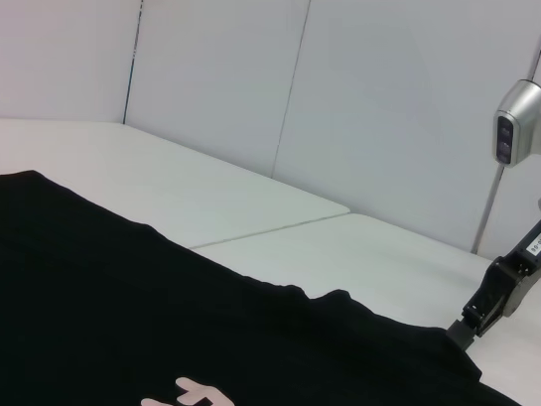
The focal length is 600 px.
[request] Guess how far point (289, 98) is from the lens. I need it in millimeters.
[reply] 1066
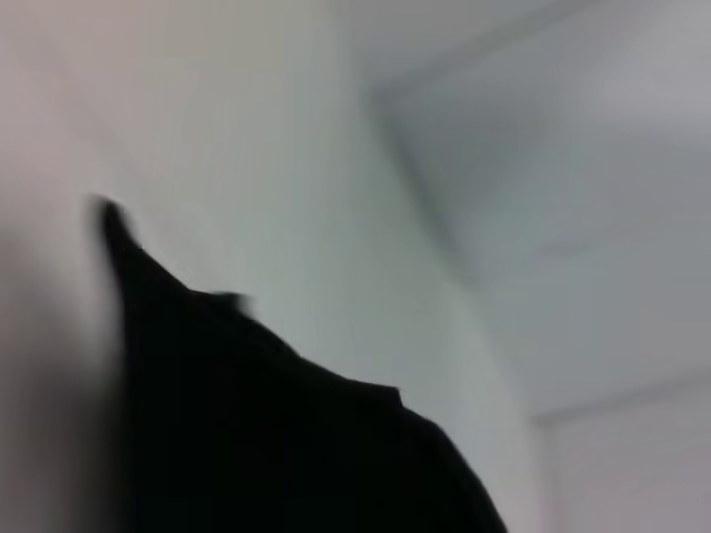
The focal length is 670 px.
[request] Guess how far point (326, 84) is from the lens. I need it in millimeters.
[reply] 739
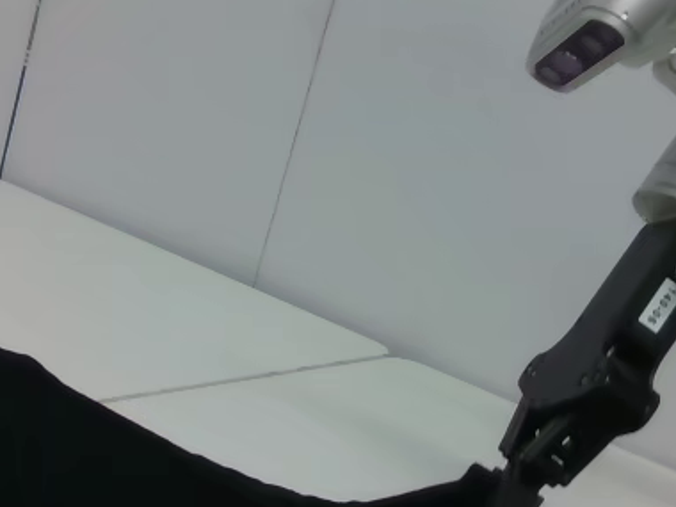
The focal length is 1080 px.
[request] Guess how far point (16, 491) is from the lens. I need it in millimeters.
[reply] 510
